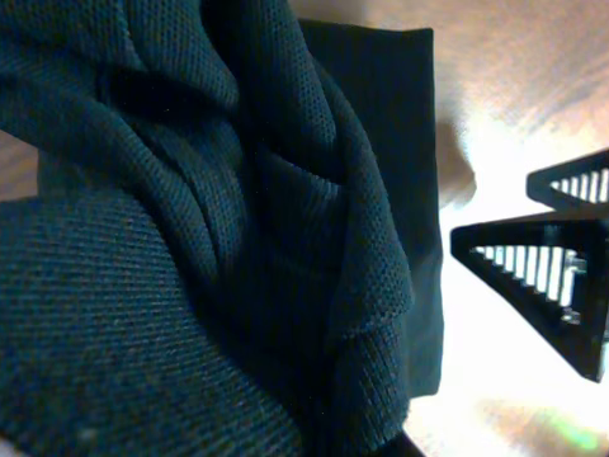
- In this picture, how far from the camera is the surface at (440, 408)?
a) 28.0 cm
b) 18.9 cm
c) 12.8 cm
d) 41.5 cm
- a)
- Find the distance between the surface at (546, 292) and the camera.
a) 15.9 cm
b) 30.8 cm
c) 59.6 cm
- a)
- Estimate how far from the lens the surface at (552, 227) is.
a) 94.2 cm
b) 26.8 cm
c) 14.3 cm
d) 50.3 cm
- c)
